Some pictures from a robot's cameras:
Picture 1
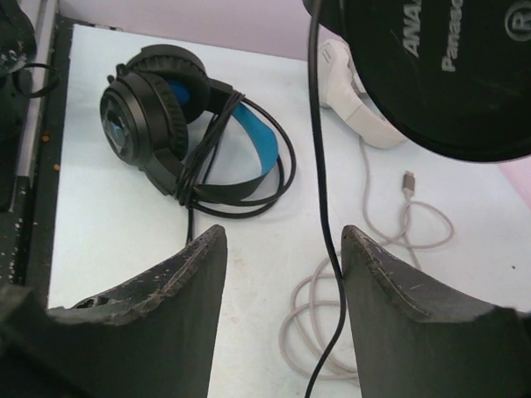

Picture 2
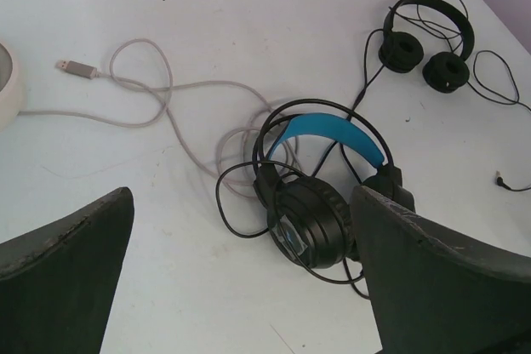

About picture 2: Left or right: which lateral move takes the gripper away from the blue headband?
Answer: Left
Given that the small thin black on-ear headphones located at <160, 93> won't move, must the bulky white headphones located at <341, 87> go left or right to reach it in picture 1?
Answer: Left
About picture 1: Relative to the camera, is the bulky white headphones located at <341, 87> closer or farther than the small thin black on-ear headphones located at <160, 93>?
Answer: Farther
